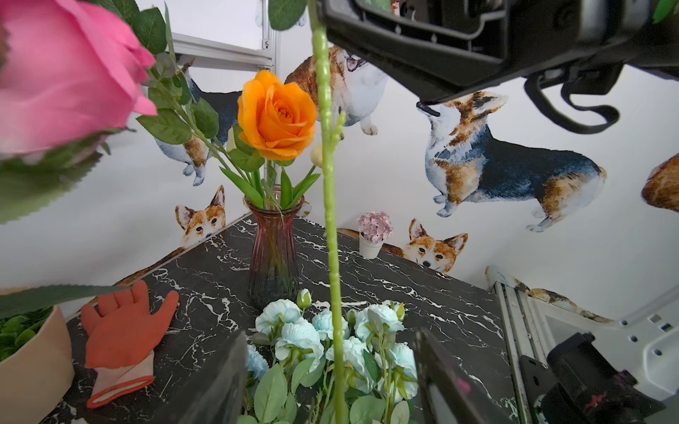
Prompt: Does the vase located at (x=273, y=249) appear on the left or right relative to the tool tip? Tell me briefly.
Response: Should be left.

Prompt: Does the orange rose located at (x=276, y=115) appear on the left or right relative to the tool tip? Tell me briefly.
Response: Should be left.

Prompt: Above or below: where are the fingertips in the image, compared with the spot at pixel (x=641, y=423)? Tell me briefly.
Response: The fingertips appear above the spot at pixel (x=641, y=423) in the image.

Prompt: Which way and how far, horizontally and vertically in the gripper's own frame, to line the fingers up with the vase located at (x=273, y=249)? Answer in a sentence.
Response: Move 0.101 meters to the left and 0.155 meters down.

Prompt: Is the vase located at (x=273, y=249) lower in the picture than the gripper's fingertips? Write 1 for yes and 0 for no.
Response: 0.

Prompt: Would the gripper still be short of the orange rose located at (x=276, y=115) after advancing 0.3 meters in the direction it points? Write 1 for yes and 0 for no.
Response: 0

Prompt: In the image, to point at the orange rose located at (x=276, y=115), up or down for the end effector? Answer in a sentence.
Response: I'd say up.

